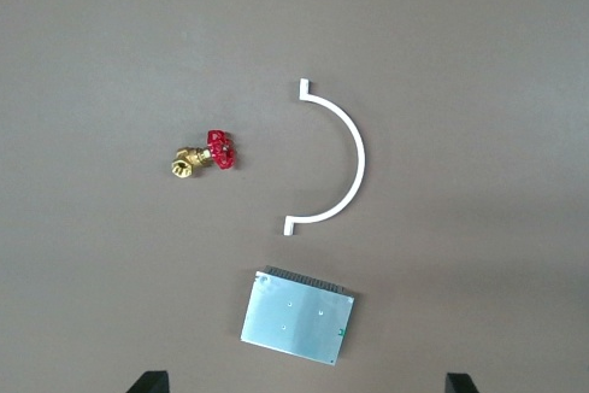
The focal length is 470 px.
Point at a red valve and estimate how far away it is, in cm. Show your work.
Location: (218, 144)
Endpoints: (214, 130), (229, 168)
Span in the image = √((229 − 214)² + (168 − 130)²) = 41 px
Real span ≈ 5.0 cm
Depth = focal length × real span / span in the image = 470 × 5.0 / 41 = 57.3 cm
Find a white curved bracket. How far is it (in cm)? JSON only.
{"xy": [306, 97], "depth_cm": 57.5}
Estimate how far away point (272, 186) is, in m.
0.62
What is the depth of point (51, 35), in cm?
59.5
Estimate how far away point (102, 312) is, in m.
0.65
